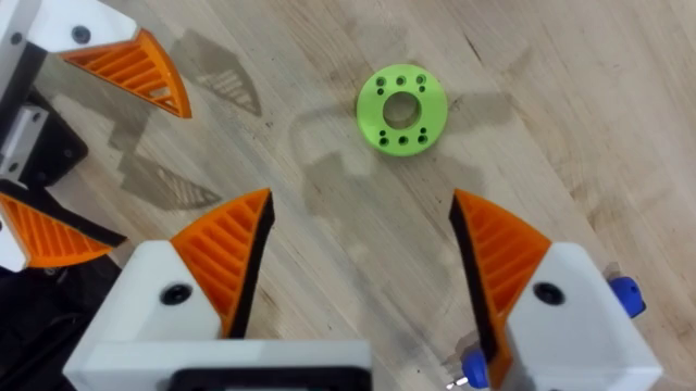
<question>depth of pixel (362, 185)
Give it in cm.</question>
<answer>43.2</answer>
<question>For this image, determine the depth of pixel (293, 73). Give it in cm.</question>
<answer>40.9</answer>
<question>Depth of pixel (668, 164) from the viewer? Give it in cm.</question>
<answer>42.1</answer>
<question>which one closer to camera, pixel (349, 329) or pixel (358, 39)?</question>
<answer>pixel (358, 39)</answer>
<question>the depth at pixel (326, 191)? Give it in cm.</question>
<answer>43.5</answer>
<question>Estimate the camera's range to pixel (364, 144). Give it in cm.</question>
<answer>42.3</answer>
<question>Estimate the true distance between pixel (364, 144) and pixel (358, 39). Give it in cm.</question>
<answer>10.6</answer>
